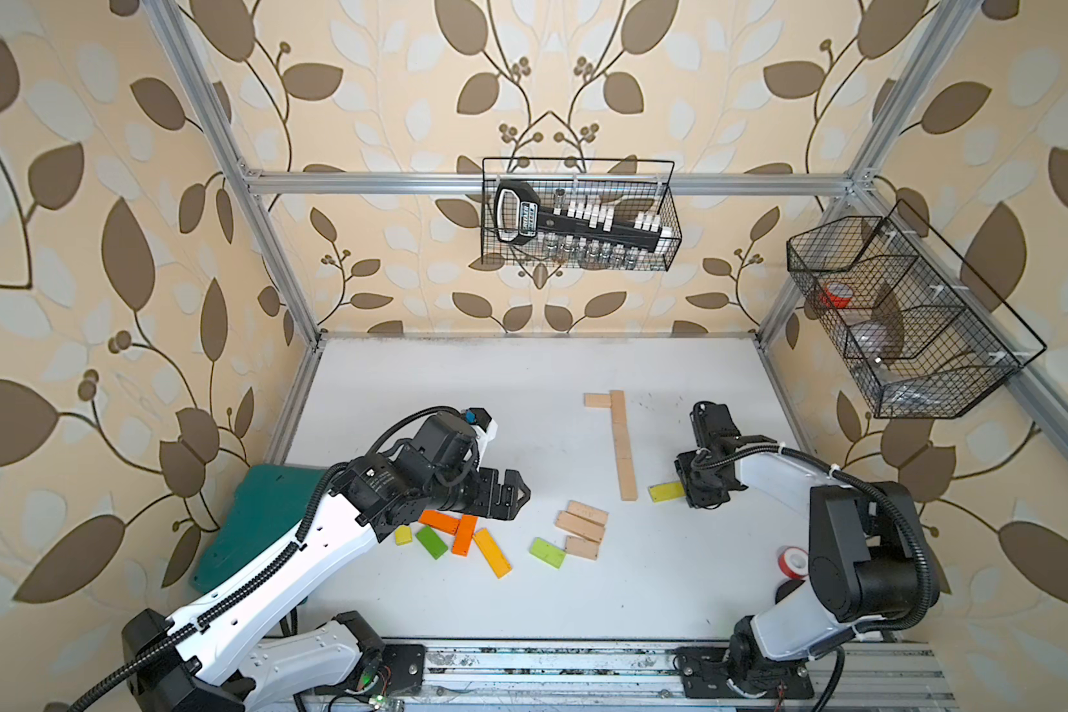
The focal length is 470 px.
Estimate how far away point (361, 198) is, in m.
0.974
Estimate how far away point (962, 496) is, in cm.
73.9
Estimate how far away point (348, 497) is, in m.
0.490
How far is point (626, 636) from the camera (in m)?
0.789
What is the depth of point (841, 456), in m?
0.983
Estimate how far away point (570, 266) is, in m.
1.134
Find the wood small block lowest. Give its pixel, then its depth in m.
(576, 546), 0.878 m
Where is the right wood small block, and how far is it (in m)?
(592, 401), 1.092 m
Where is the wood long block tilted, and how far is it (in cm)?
(619, 417), 106.3 cm
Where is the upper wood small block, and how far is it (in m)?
(591, 512), 0.914 m
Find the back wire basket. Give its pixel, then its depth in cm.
(570, 213), 84.7 cm
